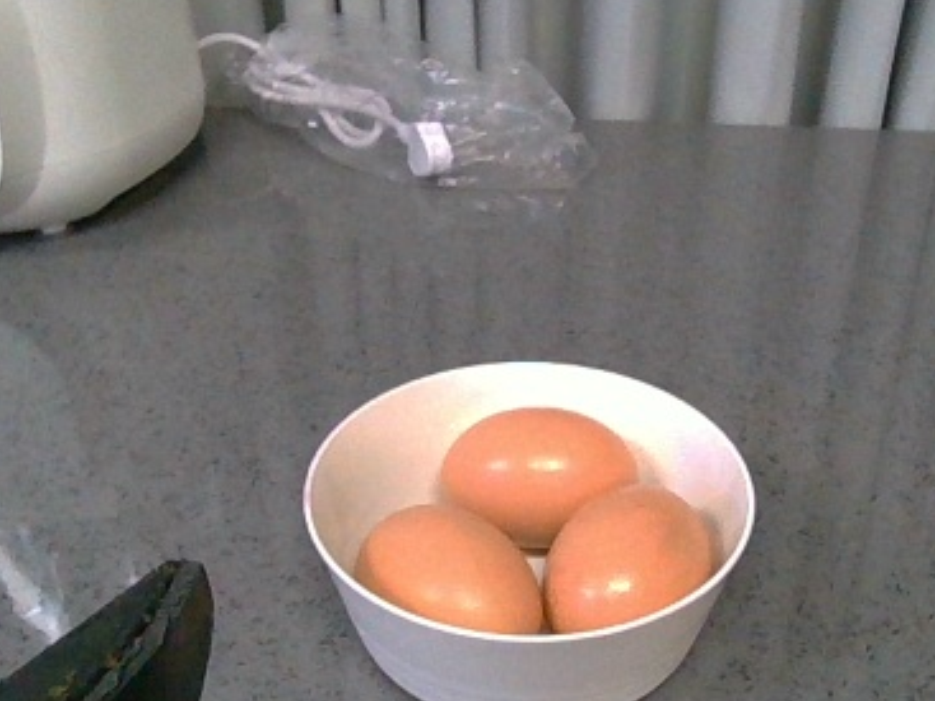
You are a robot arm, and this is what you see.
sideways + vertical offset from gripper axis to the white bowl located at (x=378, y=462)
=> Left 2.0 inches / down 4.0 inches
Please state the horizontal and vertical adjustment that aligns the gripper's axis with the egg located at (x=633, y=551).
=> Right 0.7 inches / down 3.7 inches
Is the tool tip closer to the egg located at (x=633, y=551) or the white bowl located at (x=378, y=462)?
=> The egg
